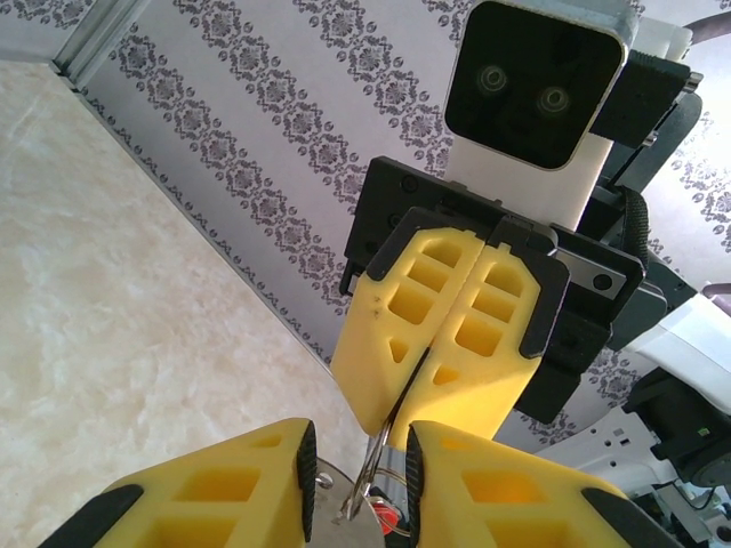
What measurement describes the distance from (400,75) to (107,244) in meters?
0.444

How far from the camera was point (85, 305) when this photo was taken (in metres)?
0.430

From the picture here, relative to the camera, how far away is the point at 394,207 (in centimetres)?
16.8

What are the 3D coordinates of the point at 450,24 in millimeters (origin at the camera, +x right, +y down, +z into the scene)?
(126, -343, 604)

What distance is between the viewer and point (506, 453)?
0.074 meters

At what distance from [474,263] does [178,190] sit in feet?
2.330

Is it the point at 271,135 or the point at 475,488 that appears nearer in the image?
the point at 475,488

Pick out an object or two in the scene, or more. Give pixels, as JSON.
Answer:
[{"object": "keyring", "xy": [368, 485]}]

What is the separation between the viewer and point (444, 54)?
0.617 meters

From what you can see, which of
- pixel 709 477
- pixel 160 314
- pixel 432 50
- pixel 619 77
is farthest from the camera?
pixel 432 50

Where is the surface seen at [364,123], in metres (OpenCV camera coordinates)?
(0.011, -0.228, 0.665)

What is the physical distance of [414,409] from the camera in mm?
100

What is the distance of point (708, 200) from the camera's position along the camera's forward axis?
24.91 inches

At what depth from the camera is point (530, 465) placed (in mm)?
71

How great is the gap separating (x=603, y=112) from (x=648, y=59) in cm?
1.6

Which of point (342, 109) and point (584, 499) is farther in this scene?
point (342, 109)

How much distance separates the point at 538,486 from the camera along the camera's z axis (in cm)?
6.7

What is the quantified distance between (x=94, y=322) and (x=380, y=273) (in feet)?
1.314
